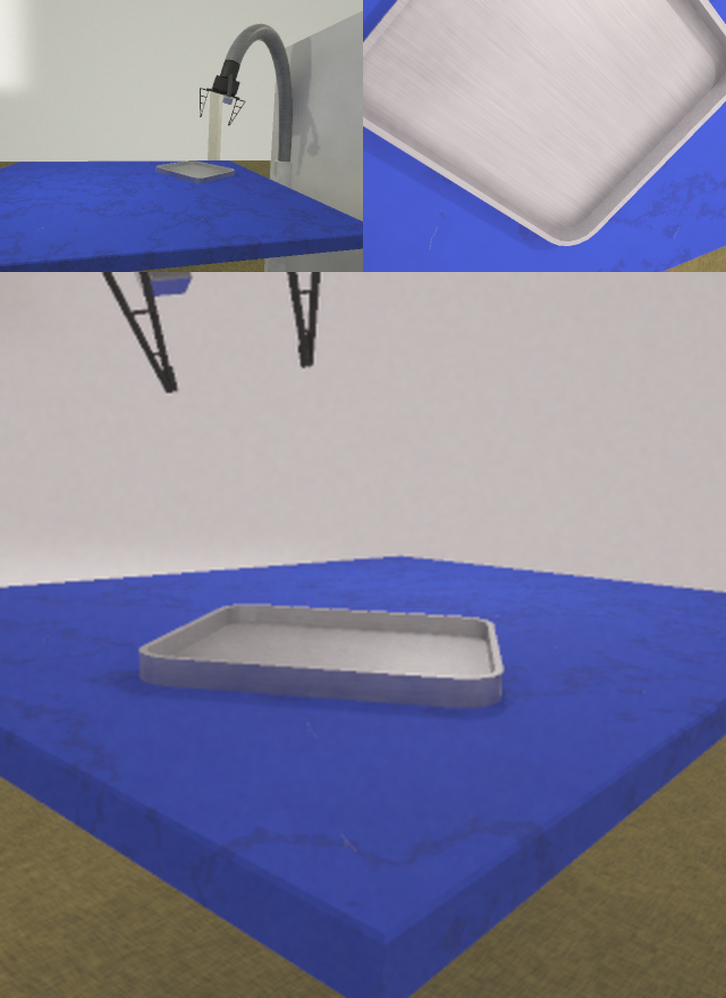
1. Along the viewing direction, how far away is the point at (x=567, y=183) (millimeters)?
around 340 millimetres
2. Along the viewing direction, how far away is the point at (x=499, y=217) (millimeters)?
around 337 millimetres
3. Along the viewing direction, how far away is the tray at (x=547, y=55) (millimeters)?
around 283 millimetres
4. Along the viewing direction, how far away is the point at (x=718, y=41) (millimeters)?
around 323 millimetres
